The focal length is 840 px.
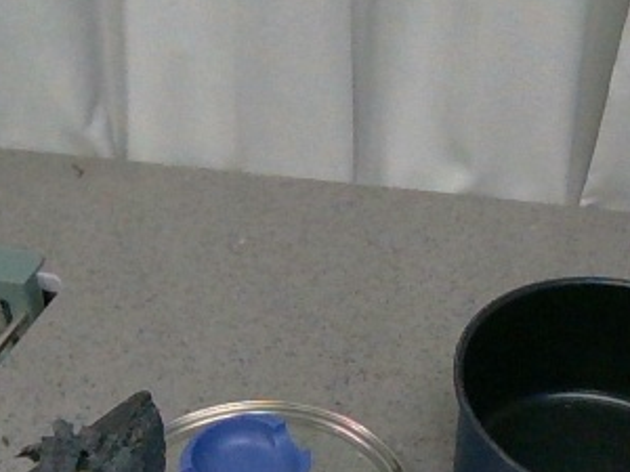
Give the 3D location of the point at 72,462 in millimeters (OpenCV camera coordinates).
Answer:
(-24, 22, 86)

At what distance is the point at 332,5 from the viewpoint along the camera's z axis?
0.660m

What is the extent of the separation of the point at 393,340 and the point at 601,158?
0.838 ft

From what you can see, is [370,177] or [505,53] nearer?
[505,53]

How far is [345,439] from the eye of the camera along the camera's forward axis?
1.553 feet

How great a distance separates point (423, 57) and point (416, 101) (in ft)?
0.127

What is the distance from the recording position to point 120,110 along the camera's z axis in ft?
2.540

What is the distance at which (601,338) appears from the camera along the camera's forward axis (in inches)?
18.30

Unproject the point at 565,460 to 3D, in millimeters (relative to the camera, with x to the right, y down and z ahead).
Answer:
(138, 124, 446)

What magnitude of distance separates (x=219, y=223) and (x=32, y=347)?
0.182 metres

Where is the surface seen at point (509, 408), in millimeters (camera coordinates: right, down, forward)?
(113, 100, 474)

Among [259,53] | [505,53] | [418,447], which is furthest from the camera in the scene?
[259,53]

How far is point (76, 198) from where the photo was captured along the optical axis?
2.391 ft

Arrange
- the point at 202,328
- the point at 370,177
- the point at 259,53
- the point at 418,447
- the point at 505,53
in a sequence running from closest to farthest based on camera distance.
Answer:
the point at 418,447 → the point at 202,328 → the point at 505,53 → the point at 259,53 → the point at 370,177

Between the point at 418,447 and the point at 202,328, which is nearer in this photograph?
the point at 418,447

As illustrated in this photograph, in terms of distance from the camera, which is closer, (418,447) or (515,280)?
(418,447)

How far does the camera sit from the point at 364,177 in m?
0.750

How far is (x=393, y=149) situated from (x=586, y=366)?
307 millimetres

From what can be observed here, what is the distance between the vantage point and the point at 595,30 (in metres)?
0.629

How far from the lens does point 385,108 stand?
70.9cm

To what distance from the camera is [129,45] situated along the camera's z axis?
72.8 centimetres

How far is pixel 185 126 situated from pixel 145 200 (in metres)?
0.078

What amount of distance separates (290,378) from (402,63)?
29.2 cm
